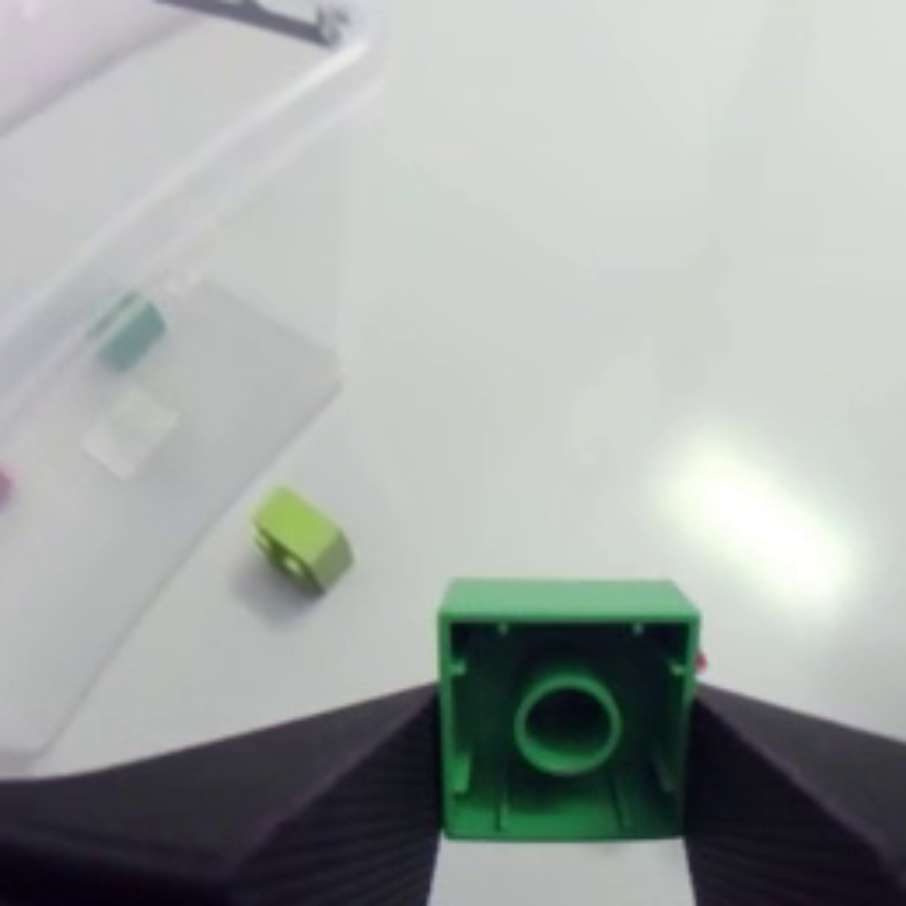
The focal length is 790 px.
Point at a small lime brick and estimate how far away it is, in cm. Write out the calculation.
Position in the image: (295, 533)
Opposite edges: (262, 503), (339, 580)
Apparent size = sqrt((339 - 262)**2 + (580 - 503)**2) = 109 px
True size ~ 4.1 cm
Distance = focal length * true size / apparent size = 790 * 4.1 / 109 = 29.7 cm
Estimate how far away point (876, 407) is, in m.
0.372
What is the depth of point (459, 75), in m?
0.473
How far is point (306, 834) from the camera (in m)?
0.052
